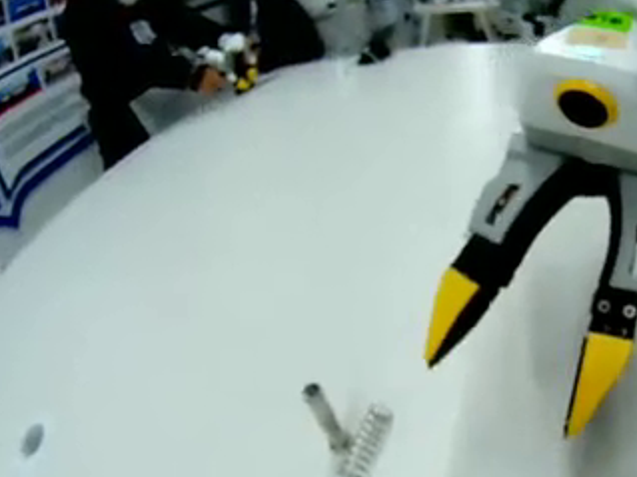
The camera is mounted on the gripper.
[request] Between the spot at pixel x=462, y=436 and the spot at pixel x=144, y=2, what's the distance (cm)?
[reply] about 156 cm
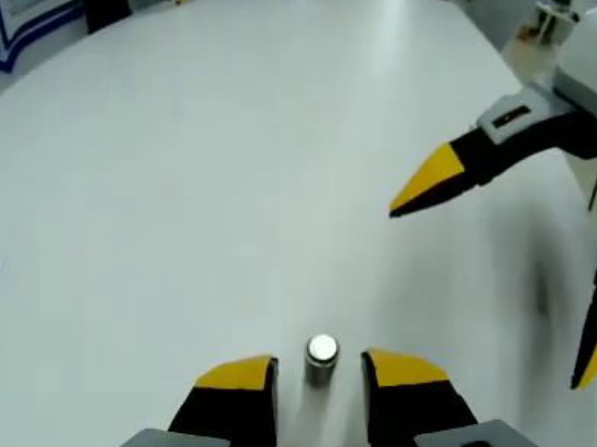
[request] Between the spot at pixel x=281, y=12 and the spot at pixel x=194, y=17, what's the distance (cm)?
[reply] about 24 cm
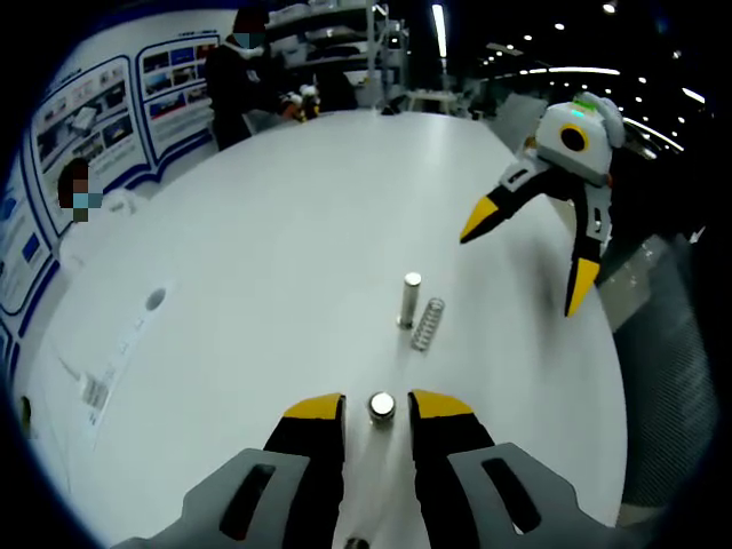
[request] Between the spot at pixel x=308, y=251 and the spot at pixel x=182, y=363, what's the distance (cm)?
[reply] about 20 cm
